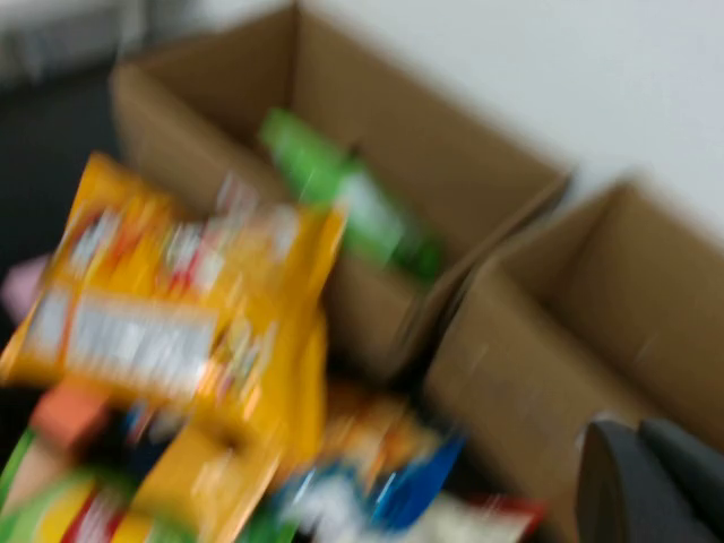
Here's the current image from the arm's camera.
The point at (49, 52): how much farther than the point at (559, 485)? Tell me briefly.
About 195 mm further away.
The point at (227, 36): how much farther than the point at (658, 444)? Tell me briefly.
About 480 mm further away.
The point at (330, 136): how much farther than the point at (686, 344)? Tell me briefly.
About 178 mm further away.
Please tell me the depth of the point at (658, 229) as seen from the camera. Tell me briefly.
Approximately 502 mm.
